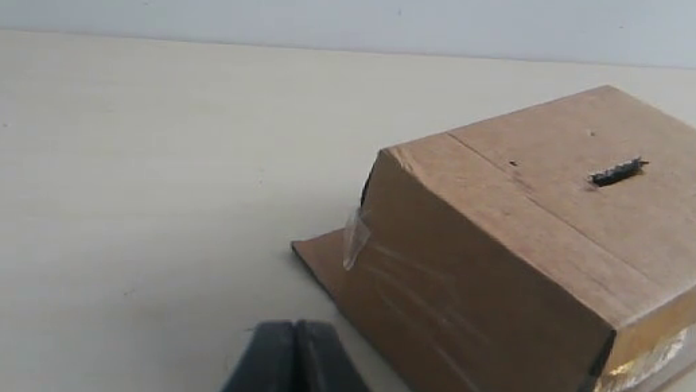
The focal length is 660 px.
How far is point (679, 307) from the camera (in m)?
0.273
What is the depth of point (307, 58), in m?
0.675
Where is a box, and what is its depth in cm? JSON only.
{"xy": [539, 290], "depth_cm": 26.2}
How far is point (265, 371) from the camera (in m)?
0.095
